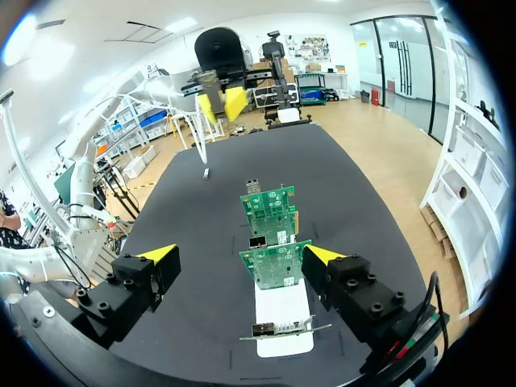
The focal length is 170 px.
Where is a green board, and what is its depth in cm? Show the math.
Position in the image: (272, 219)
Edges: (249, 222), (298, 213)
Apparent span = sqrt((298 - 249)^2 + (222 - 213)^2) = 50 px
Physical span ≈ 6.8 cm
Depth = focal length * physical span / apparent span = 170 * 6.8 / 50 = 23.1 cm
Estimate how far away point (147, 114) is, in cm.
346.5
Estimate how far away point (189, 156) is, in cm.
69.8
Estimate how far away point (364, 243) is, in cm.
24.7
